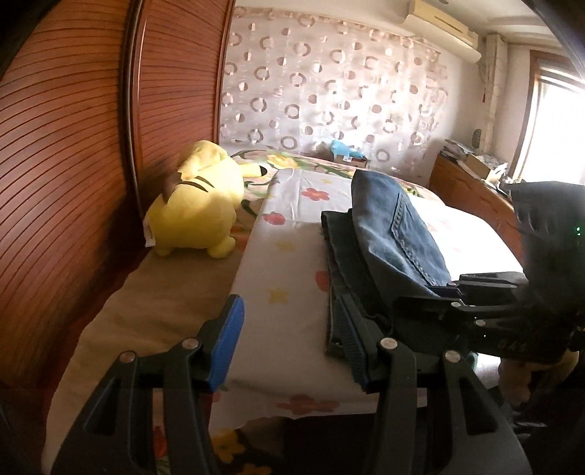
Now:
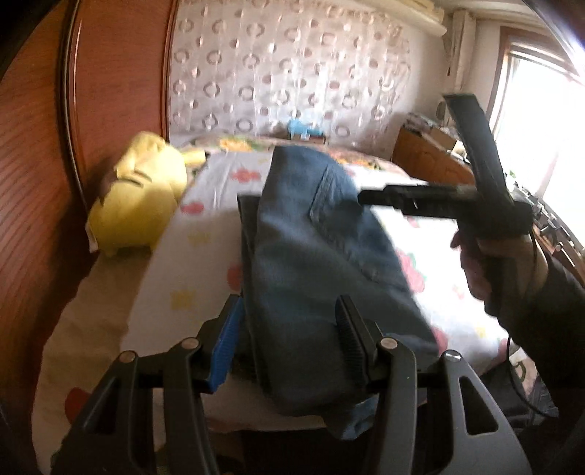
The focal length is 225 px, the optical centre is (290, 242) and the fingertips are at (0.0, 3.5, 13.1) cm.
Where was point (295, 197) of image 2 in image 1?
[380, 215]
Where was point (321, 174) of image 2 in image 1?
[396, 197]
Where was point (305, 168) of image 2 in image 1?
[385, 191]
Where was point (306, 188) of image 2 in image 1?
[387, 209]
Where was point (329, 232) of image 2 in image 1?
[406, 247]
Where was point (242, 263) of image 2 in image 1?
[329, 270]
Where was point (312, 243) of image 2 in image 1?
[396, 255]
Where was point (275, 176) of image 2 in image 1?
[364, 196]
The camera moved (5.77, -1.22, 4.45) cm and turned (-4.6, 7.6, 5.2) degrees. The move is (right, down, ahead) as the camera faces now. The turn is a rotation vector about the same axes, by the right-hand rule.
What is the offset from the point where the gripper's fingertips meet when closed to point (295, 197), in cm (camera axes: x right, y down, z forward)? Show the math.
In image 1: (380, 215)
Lens distortion: too large to triangulate
Depth ~ 17.8 cm
Right of the camera = (x - centre x) * depth / focal length = (295 - 290) * 17.8 / 225 = 0.4 cm
Down from the camera = (y - centre y) * depth / focal length = (197 - 242) * 17.8 / 225 = -3.6 cm
From the fingertips = (right, down, depth) - fingertips = (0.4, -3.6, 17.8) - (0.0, 3.5, 13.1) = (0.4, -7.1, 4.7) cm
Between the fingers? no
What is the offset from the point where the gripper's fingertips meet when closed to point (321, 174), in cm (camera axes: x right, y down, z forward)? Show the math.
In image 1: (396, 197)
Lens distortion: too large to triangulate
Depth ~ 20.1 cm
Right of the camera ~ 2.9 cm
Down from the camera ~ -6.3 cm
From the fingertips = (right, down, depth) - fingertips = (2.9, -6.3, 20.1) - (0.0, 3.5, 13.1) = (2.9, -9.8, 7.0) cm
Between the fingers? no
